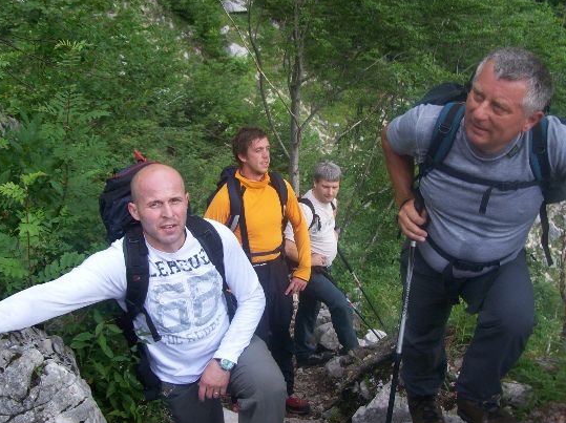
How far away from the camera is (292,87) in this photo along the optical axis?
38.6ft

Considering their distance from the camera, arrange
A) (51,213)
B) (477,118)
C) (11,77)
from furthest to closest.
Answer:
(11,77)
(51,213)
(477,118)

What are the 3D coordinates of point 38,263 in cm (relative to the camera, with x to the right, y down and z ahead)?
(-144, 31, 345)

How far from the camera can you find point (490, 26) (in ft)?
42.3

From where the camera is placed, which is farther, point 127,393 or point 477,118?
point 127,393

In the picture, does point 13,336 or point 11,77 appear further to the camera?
point 11,77

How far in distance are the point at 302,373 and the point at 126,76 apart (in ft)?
13.9

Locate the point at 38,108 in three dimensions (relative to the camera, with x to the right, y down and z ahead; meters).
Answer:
(-1.90, -0.80, 4.58)

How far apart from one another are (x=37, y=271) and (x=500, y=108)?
2669 mm

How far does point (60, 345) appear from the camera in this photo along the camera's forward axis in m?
3.19

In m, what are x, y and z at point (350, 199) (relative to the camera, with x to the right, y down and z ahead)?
(1.51, -0.26, 13.26)

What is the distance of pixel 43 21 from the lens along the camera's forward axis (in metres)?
6.05

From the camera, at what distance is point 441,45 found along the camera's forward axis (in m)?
12.6

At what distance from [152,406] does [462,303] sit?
2.95 m

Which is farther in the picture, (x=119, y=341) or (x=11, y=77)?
(x=11, y=77)

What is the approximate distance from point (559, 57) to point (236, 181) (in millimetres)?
16732

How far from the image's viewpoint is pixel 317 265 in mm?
5889

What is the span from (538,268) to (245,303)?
5145 mm

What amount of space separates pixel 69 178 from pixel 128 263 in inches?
49.6

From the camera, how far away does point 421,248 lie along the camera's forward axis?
3.22 metres

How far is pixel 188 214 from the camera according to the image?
3549mm

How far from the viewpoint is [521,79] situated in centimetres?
261

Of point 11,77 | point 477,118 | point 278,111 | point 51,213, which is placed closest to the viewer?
point 477,118
